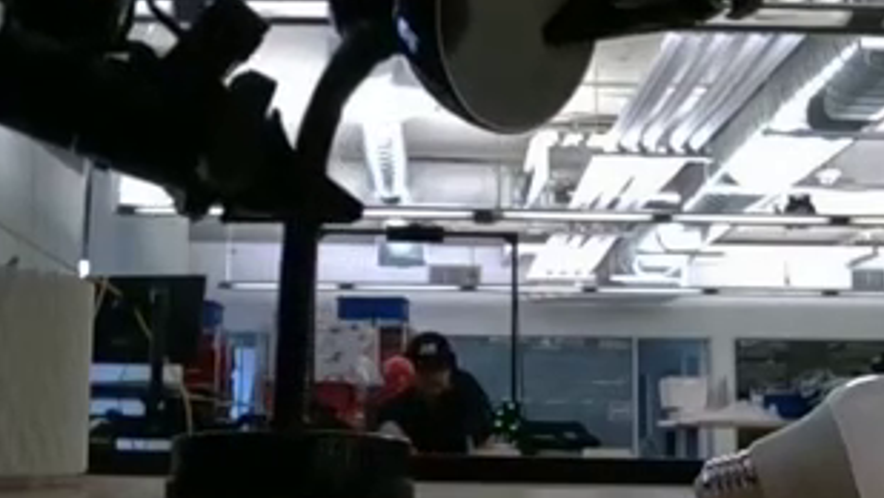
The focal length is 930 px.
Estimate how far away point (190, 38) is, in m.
0.490
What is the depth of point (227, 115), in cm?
43.0
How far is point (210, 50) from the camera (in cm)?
49.3
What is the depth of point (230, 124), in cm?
43.0
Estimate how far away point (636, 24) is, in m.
0.477
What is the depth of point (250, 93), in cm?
43.2
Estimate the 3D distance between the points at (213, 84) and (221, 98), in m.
0.065
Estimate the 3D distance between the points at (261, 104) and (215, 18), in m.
0.091
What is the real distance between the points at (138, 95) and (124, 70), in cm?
1.5
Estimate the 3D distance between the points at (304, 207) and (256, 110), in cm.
9.0
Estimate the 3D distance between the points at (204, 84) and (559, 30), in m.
0.200
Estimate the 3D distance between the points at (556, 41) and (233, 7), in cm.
18.1
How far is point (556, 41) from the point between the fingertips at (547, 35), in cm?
1.1
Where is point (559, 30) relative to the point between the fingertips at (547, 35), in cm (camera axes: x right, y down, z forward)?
0.5, 0.1, -1.3
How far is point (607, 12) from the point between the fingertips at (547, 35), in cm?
12.1
